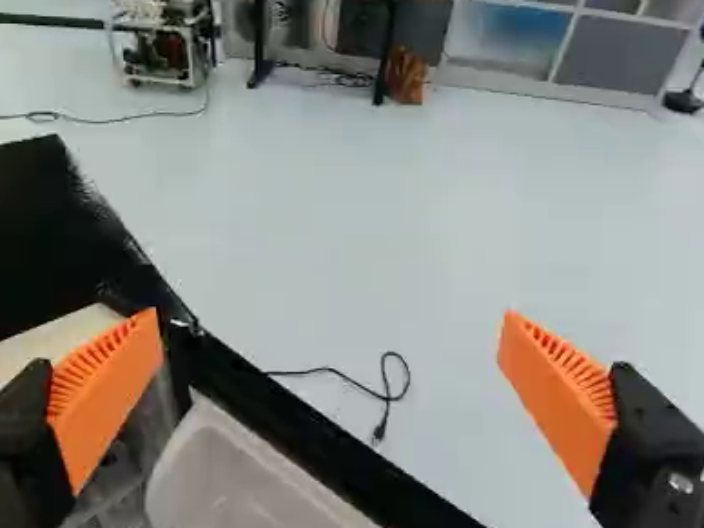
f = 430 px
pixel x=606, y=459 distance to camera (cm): 12.2
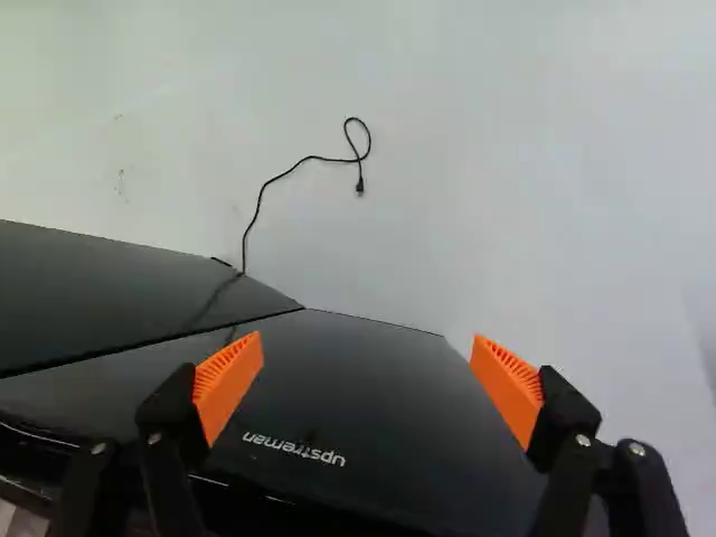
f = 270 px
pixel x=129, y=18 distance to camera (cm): 109.6
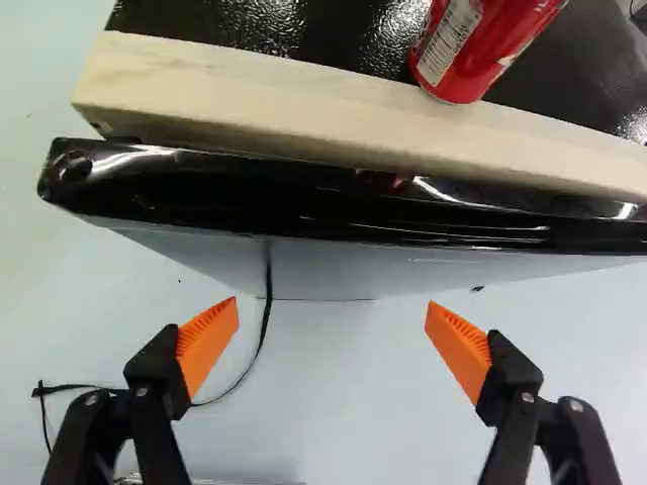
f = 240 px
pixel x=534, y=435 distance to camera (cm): 9.0
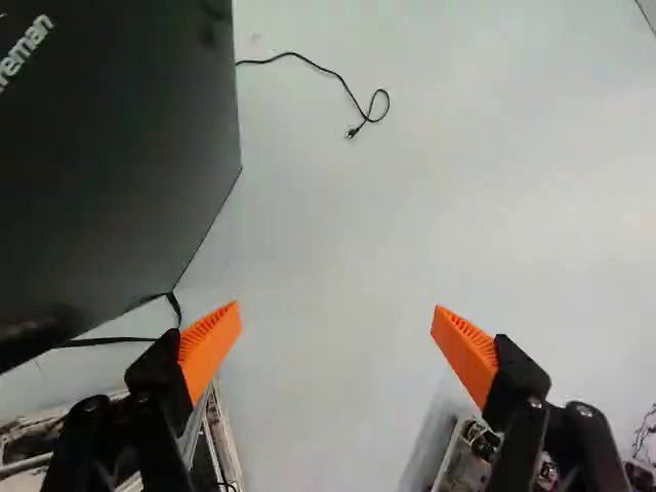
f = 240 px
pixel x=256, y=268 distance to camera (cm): 87.6
